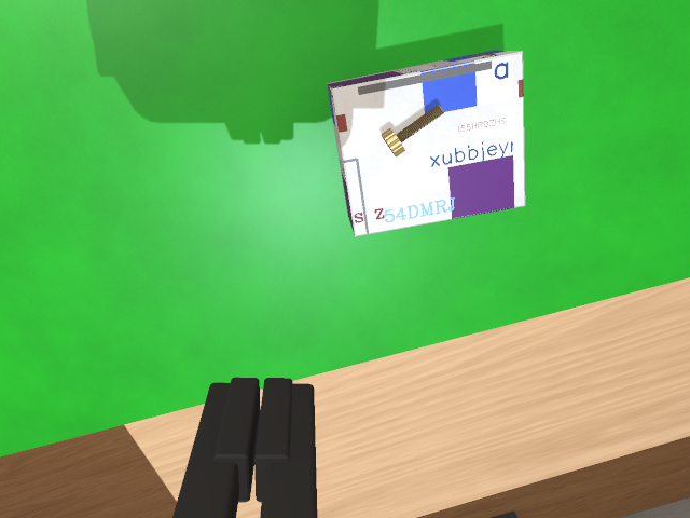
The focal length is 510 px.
> Given 120 mm, is the box at 441,153 nearer the camera than that? (yes/no)
No.
> Is the bolt at 410,131 nearer to the point the photo was taken from than the surface at 181,364? (yes/no)
Yes.
> Distance of the surface at 258,278 from the lens?
290 mm.
> Give me the direct distance from the box at 441,153 to the bolt at 410,131.
21 mm.
> what depth is the surface at 12,219 at
262 mm.
> the surface at 109,75 further than 500 mm from cam
(yes/no)
No.
> State how much farther from the camera the surface at 446,342 is than the surface at 165,32.
84 mm.
